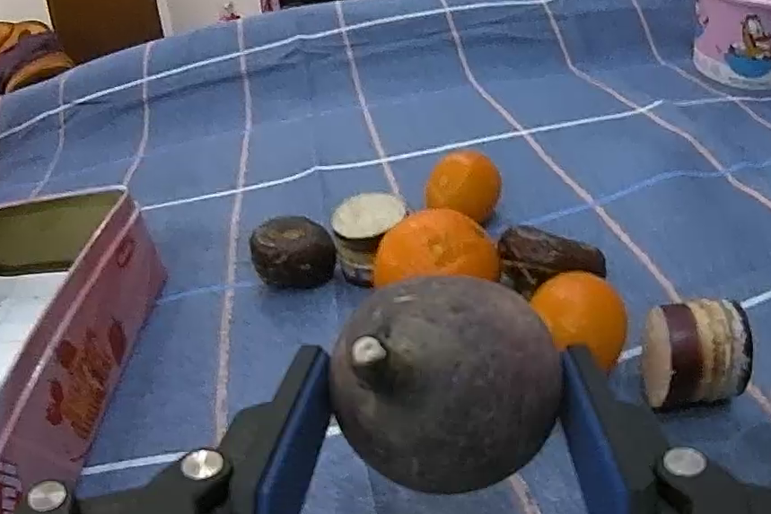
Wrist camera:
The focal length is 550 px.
Query: To sit in the horizontal centre of the image, should the pink tin box at pixel column 42, row 413 move right or left?
Result: right
Query: Is the dark purple round fruit at pixel column 446, row 372 to the right of the pink tin box at pixel column 42, row 413 or to the left of it, in the image?
Result: right
Query: Check this for me: is the dark purple round fruit at pixel column 446, row 372 wider than 0.09 m?
Result: No
